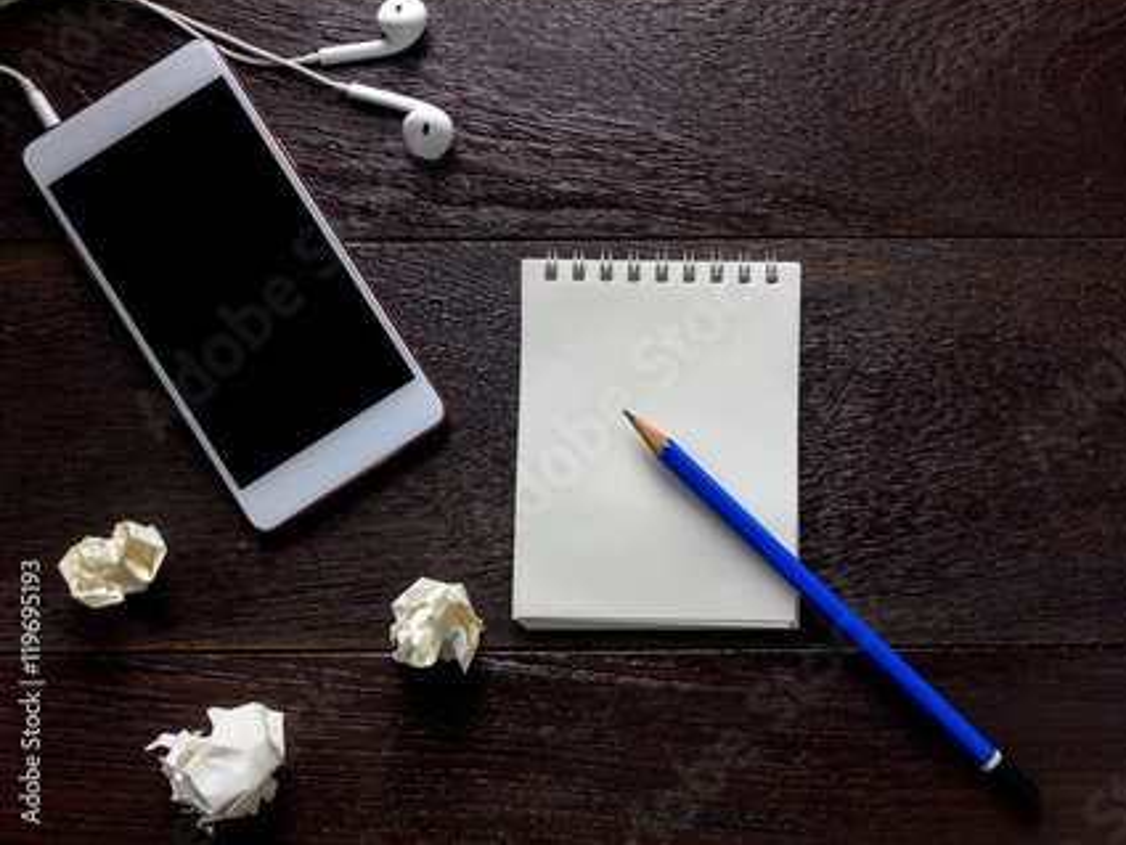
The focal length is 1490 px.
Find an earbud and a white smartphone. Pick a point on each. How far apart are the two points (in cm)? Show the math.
Earbud: pixel (393, 27), depth ≈ 47.9 cm
White smartphone: pixel (231, 284), depth ≈ 47.4 cm
Difference across the image ≈ 9.7 cm
Depth difference = 47.9 − 47.4 = 0.5 cm
Distance = √(difference across the image² + depth difference²) = √(9.7² + 0.5²) = 9.7 cm
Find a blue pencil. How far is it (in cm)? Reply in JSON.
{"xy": [838, 618], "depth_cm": 46.7}
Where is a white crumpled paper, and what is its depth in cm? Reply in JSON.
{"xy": [226, 761], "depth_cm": 45.5}
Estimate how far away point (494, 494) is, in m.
0.48
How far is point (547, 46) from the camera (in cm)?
48.8
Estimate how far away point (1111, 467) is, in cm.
48.5
